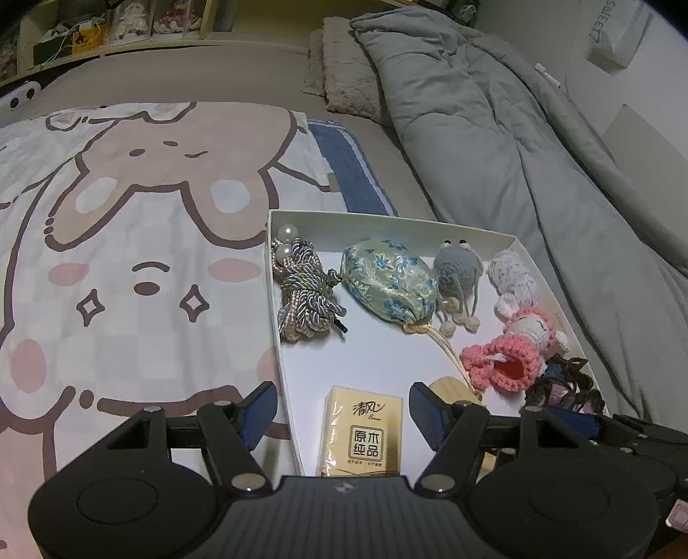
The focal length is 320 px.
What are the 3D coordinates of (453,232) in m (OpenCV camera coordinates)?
(0.125, -0.092, 0.343)

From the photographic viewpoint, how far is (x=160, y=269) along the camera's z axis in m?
0.254

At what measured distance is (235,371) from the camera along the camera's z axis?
0.228m

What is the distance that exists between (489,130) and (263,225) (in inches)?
18.20

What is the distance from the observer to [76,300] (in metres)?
0.207

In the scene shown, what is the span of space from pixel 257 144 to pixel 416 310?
0.321m

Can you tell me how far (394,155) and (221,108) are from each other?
33.0 centimetres

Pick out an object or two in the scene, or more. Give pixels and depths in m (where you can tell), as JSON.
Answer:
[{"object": "bunny-print blanket", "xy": [129, 258], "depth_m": 0.249}, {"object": "grey duvet", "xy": [516, 151], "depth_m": 0.443}, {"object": "white shallow box", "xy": [275, 301]}, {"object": "yellow tissue pack", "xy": [363, 432], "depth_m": 0.201}, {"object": "floral pouch", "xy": [387, 280], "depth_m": 0.282}]

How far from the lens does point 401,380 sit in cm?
26.1

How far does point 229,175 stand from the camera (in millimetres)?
348

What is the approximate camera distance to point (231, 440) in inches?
3.04

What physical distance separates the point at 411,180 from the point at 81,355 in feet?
1.741

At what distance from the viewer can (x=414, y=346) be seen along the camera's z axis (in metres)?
0.285

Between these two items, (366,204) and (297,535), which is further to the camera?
(366,204)

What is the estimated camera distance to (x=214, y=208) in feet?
1.021

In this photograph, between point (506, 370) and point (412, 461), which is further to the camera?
point (506, 370)

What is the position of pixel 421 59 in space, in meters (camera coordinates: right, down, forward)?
(0.165, -0.542, 0.511)

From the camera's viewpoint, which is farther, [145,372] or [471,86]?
[471,86]
